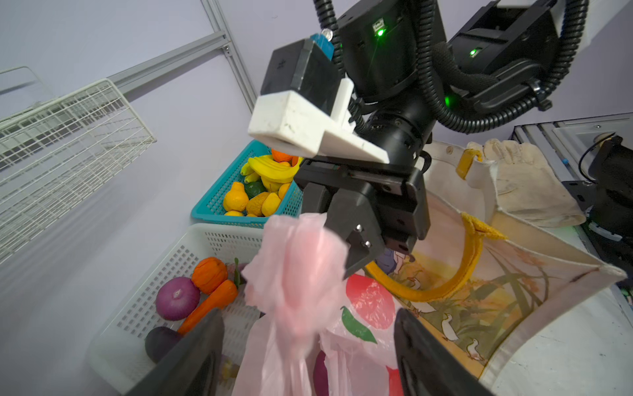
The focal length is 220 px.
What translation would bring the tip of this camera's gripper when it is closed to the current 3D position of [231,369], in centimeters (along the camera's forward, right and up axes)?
(25.5, -12.3, -20.5)

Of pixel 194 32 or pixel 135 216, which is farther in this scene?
pixel 194 32

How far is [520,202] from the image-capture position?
1.376 feet

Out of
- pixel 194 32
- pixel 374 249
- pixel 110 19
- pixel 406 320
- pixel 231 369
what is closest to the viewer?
pixel 406 320

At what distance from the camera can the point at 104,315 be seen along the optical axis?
0.400 meters

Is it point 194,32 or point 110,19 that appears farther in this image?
point 194,32

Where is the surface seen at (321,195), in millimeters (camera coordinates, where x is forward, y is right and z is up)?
(162, 8, 0)

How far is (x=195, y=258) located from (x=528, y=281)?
56.4cm

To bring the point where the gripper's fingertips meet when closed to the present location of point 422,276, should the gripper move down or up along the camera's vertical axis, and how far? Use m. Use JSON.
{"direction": "down", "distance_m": 0.050}

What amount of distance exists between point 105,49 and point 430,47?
1.734 feet

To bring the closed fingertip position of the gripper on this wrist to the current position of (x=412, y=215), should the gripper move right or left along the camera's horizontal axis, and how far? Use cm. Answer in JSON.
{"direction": "right", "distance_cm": 6.7}

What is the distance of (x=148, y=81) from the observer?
434 millimetres

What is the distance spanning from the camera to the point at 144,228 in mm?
461

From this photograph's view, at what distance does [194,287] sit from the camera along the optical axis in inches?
17.48

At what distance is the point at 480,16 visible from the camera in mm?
185

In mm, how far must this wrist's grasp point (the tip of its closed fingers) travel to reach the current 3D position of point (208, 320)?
40

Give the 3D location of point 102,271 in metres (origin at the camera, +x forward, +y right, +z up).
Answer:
(0.397, -0.372, -0.128)

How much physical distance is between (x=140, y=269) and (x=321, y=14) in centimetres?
53.7

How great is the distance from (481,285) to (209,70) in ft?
2.353

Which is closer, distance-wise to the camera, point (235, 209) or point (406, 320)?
point (406, 320)

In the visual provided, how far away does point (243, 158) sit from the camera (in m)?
0.705

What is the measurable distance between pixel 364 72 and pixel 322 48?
0.190ft

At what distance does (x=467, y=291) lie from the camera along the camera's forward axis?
0.867 ft

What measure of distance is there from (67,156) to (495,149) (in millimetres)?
834

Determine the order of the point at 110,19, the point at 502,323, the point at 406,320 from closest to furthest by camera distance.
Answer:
the point at 406,320
the point at 502,323
the point at 110,19

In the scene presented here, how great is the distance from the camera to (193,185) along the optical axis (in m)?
0.565

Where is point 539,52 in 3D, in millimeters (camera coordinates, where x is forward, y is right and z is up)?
(156, 161, 93)
